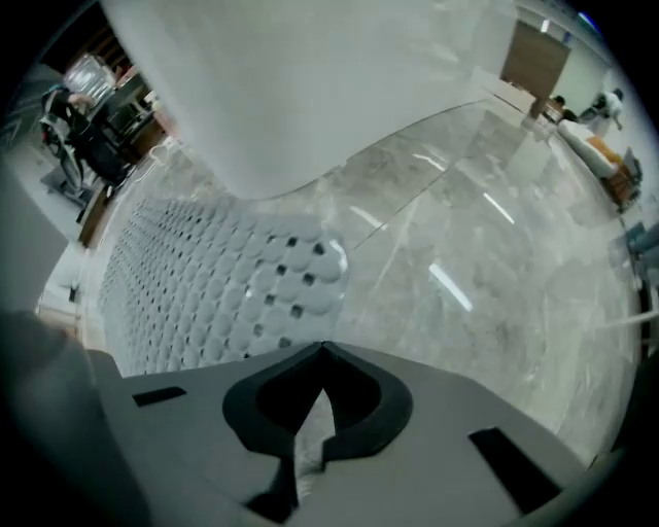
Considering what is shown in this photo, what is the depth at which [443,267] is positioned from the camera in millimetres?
132

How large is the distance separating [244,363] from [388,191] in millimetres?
216

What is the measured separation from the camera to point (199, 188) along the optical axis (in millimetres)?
252

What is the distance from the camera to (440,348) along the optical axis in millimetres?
107

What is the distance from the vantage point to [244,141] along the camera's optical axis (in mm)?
116

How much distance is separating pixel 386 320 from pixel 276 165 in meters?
0.191

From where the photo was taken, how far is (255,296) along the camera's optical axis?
0.145m

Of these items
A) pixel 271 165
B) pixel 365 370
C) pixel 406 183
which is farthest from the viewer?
pixel 406 183

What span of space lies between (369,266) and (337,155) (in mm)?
145

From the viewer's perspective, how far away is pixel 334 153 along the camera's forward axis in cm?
16.9

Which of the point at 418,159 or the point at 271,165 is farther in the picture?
the point at 418,159

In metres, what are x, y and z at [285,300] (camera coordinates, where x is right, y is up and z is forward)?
(-0.039, -0.035, 0.140)

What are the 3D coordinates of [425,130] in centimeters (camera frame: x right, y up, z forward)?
(19.1, 25.8, 21.7)

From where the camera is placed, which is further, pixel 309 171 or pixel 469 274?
pixel 309 171

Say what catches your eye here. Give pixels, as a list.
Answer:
- bath mat (206,277)

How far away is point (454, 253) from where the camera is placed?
0.134 meters

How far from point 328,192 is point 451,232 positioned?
15.1 cm

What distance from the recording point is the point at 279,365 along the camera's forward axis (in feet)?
0.250
